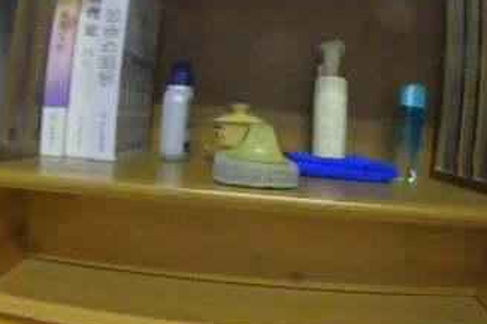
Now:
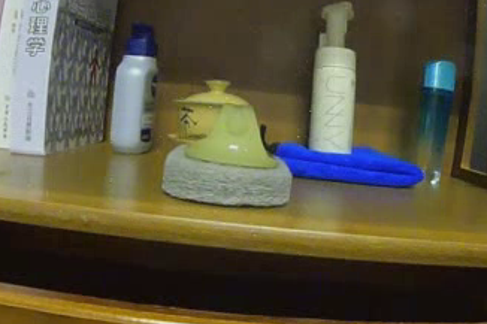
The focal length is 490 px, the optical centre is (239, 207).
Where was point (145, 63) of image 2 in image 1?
[185, 91]
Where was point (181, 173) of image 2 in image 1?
[225, 167]
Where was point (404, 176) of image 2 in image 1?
[383, 174]
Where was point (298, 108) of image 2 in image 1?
[302, 124]
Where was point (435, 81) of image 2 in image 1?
[409, 100]
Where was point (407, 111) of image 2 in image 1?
[388, 124]
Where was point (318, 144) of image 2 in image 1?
[319, 151]
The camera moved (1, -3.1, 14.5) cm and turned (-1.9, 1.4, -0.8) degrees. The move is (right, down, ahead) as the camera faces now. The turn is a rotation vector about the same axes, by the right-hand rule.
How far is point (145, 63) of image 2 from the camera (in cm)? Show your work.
In image 1: (185, 91)
Lens distortion: too large to triangulate
Depth ≈ 42.6 cm
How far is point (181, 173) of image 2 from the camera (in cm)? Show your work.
In image 1: (225, 167)
Lens distortion: too large to triangulate
Depth ≈ 27.1 cm
